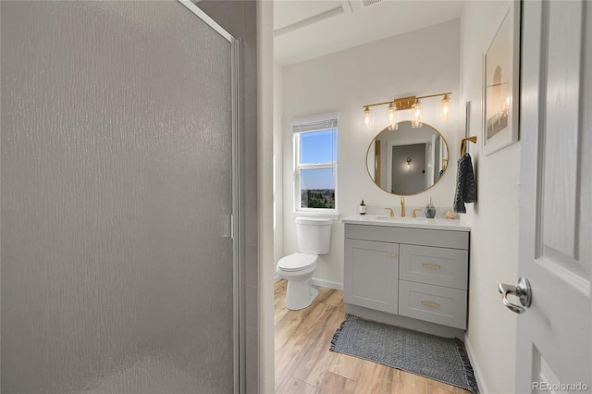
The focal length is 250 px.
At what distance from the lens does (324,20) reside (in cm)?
221

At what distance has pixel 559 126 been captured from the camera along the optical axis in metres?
0.49

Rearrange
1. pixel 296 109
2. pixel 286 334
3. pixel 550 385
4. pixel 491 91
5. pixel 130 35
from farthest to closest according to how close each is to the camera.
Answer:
1. pixel 296 109
2. pixel 286 334
3. pixel 491 91
4. pixel 130 35
5. pixel 550 385

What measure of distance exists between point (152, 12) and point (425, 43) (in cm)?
245

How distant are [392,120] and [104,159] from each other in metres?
2.41

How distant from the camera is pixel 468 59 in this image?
6.13ft

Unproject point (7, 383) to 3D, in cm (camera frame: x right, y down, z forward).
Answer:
(-62, 40, 54)

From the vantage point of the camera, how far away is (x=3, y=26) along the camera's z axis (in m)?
0.52

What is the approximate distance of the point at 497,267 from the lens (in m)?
1.14

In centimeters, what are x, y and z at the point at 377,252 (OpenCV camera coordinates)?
(69, 47, 211)

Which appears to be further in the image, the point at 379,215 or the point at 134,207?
the point at 379,215

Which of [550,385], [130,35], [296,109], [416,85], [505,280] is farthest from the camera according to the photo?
[296,109]

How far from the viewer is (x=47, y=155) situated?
22.8 inches

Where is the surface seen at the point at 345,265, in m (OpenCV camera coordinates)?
(0.45, 0.62, 2.24)

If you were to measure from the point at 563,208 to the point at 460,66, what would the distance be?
234cm

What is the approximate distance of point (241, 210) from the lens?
1.18 m

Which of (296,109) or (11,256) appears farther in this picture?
(296,109)

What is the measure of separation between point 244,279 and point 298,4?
2160 millimetres

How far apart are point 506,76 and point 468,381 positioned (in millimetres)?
1669

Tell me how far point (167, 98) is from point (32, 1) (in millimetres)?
348

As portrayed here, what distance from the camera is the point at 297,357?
1.70m

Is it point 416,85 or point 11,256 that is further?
point 416,85

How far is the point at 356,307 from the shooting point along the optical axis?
224cm
